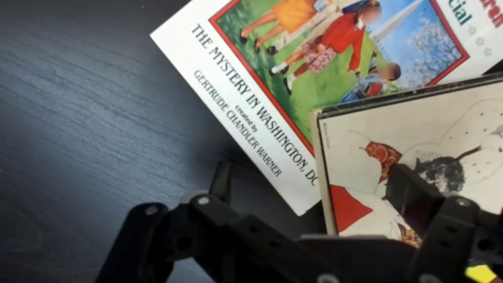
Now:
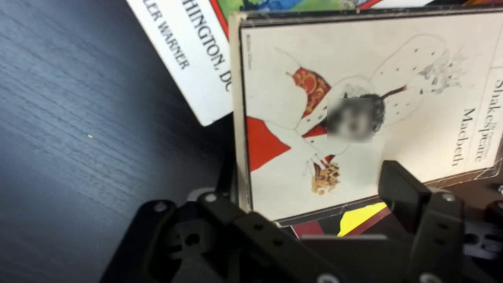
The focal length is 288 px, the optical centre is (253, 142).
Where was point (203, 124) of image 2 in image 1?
[298, 214]
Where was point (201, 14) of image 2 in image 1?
[285, 135]
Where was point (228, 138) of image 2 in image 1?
[320, 222]
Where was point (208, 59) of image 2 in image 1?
[295, 164]
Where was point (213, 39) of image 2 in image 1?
[296, 150]
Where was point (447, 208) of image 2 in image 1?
on the gripper
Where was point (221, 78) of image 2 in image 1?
[307, 176]
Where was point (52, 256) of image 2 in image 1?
out of view
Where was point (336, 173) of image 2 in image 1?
hidden
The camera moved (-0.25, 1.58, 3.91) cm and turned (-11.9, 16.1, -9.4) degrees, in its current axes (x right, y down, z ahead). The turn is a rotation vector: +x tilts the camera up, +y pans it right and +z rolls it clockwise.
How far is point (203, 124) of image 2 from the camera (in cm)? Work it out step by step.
Match in image 1: (298, 214)
Lens distortion: small
With the camera's turn undone = (298, 214) rotated by (11.9, -16.1, 9.4) degrees = (209, 152)
Shift in y = 152 - 124 = 28 px
Pixels from centre = 152 - 142 = 10 px
Depth = (focal length · move down - pixels from centre · move ahead) / shift = (288 · 1.58 - 10 · 3.91) / 28 = (455.04 - 39.1) / 28 = 415.94 / 28 = 14.9 cm
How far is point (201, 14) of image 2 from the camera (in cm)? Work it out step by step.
Match in image 1: (285, 135)
Lens distortion: small
With the camera's turn undone = (285, 135) rotated by (11.9, -16.1, 9.4) degrees = (209, 72)
Shift in y = 72 - 14 = 58 px
Pixels from centre = 72 - 142 = -70 px
Depth = (focal length · move down - pixels from centre · move ahead) / shift = (288 · 1.58 - (-70) · 3.91) / 58 = (455.04 - (-273.7)) / 58 = 728.74 / 58 = 12.6 cm
